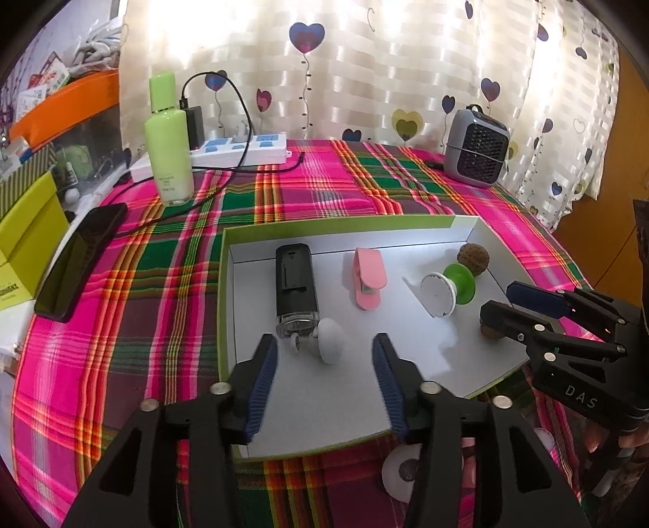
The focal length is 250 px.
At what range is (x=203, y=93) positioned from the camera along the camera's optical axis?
1.140 feet

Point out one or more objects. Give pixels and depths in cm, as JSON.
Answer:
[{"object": "pink clip", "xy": [369, 284], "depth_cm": 15.8}, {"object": "white knob", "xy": [330, 341], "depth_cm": 13.3}, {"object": "green bottle", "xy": [168, 138], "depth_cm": 18.9}, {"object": "black oblong case", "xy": [294, 284], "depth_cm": 15.5}, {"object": "charger", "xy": [194, 127], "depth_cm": 28.0}, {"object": "small grey heater", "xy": [476, 150], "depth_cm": 31.7}]

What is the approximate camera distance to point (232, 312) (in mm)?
155

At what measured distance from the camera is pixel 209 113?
380mm

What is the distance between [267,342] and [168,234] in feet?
0.598

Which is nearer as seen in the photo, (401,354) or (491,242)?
(401,354)

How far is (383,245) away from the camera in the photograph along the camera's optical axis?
0.214 m

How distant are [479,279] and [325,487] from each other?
0.696 feet

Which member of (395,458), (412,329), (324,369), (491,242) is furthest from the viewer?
(491,242)

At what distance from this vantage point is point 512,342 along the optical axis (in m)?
0.161

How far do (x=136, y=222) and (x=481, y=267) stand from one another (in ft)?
1.184

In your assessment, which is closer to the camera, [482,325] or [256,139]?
[482,325]

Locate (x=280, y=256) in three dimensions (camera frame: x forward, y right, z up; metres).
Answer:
(0.175, -0.031, 0.014)

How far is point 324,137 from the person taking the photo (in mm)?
442

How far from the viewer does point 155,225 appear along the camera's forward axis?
21.9 cm

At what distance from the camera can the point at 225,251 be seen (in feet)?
0.522

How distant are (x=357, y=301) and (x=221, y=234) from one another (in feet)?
0.446

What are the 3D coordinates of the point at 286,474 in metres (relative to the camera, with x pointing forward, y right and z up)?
(0.098, -0.019, -0.102)
